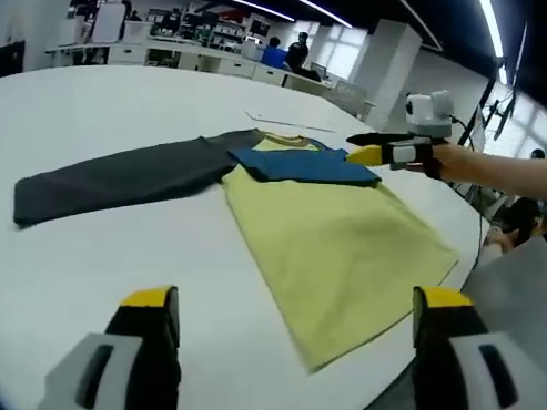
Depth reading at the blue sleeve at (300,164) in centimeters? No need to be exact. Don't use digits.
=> Forty-one centimetres.
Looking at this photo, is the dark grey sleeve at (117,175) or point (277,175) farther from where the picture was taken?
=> Point (277,175).
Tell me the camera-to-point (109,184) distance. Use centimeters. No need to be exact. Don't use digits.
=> Twenty-four centimetres.
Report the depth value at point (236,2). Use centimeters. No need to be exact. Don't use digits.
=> Four hundred forty-four centimetres.
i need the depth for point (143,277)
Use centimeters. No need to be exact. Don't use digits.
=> Eighteen centimetres.
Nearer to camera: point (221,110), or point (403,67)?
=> Point (221,110).
